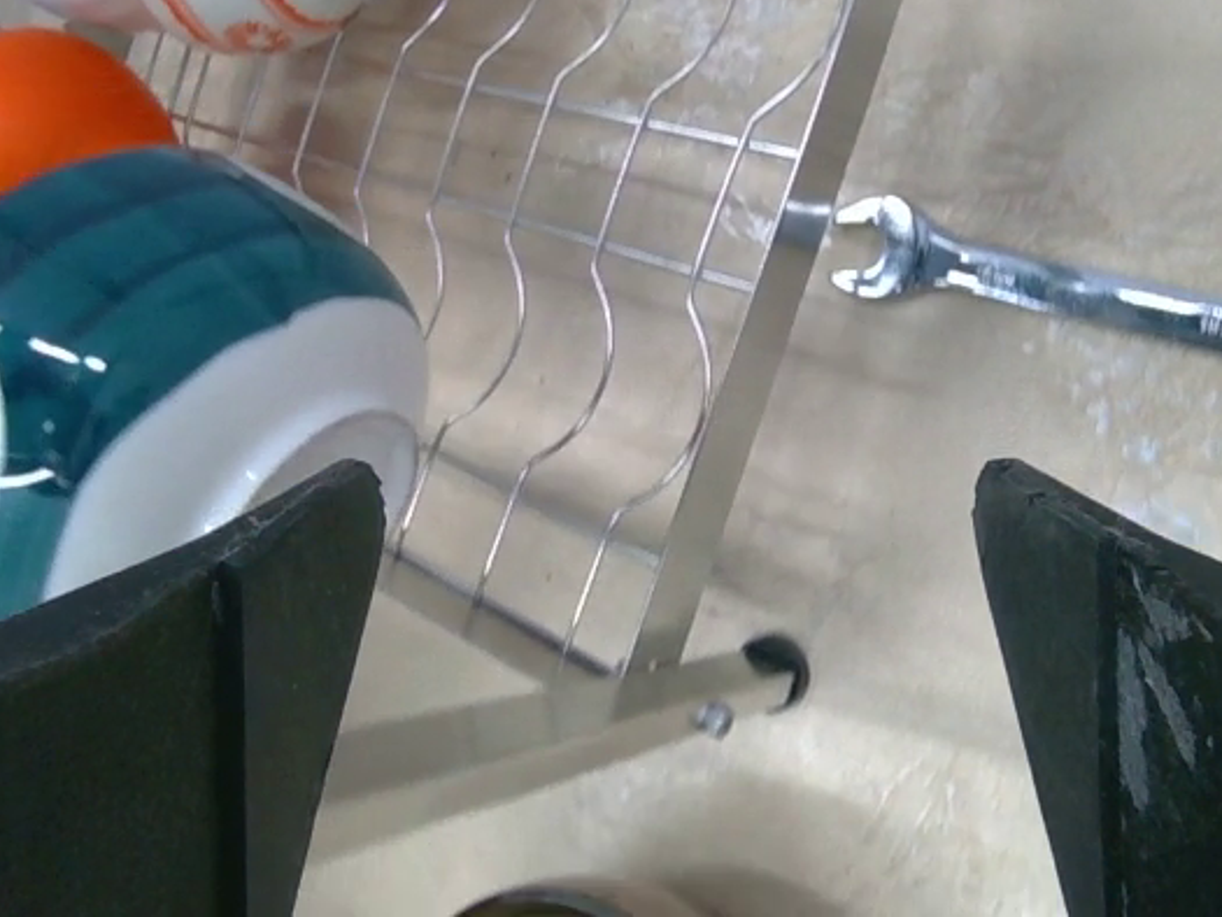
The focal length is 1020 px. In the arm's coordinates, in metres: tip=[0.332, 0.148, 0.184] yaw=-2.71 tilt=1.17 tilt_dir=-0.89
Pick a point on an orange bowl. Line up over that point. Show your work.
Orange bowl: at (29, 103)
Going straight down, the gripper lands at: (976, 530)
Offset right in the picture ≈ -0.268 m
Offset up in the picture ≈ 0.140 m
Picture right, in the arm's axes = (cos(yaw), sin(yaw)) = (cos(-2.71), sin(-2.71)) = (-0.908, -0.418)
Picture up, in the arm's axes = (-sin(yaw), cos(yaw)) = (0.418, -0.908)
Move = offset right × picture right + offset up × picture up = -0.268 × (-0.908, -0.418) + 0.140 × (0.418, -0.908) = (0.302, -0.015) m
Goal = tip + move = (0.332, 0.148) + (0.302, -0.015) = (0.634, 0.133) m
Length of the move = √(0.302² + (-0.015)²) = 0.302 m
Lined up to begin with (within 0.02 m)? 0.302 ≥ 0.02, so no
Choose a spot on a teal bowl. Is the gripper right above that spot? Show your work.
Teal bowl: at (138, 347)
Going straight down, the gripper lands at: (976, 530)
Offset right in the picture ≈ -0.085 m
Offset up in the picture ≈ 0.023 m
Picture right, in the arm's axes = (cos(yaw), sin(yaw)) = (cos(-2.71), sin(-2.71)) = (-0.908, -0.418)
Picture up, in the arm's axes = (-sin(yaw), cos(yaw)) = (0.418, -0.908)
Move = offset right × picture right + offset up × picture up = -0.085 × (-0.908, -0.418) + 0.023 × (0.418, -0.908) = (0.087, 0.015) m
Goal = tip + move = (0.332, 0.148) + (0.087, 0.015) = (0.419, 0.163) m
Length of the move = √(0.087² + 0.015²) = 0.088 m
Lined up (within 0.02 m)? 0.088 ≥ 0.02, so no
